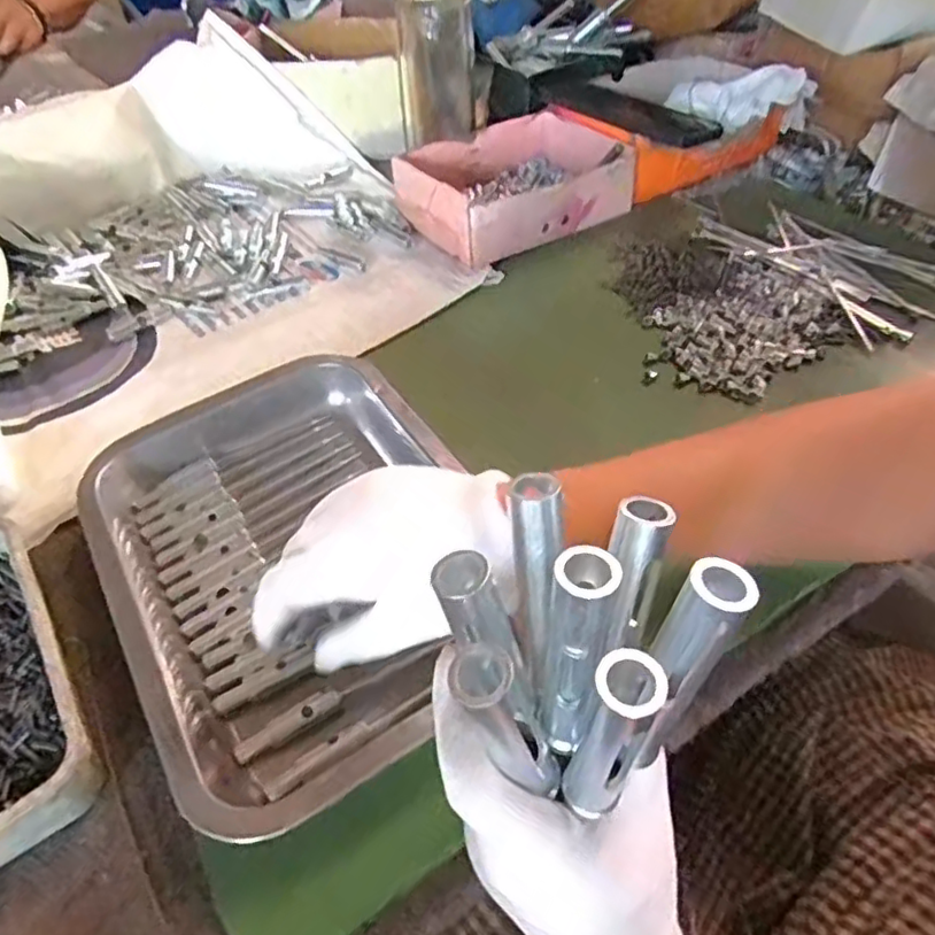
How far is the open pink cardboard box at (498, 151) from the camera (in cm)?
62.4
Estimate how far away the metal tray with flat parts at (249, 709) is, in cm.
38.1
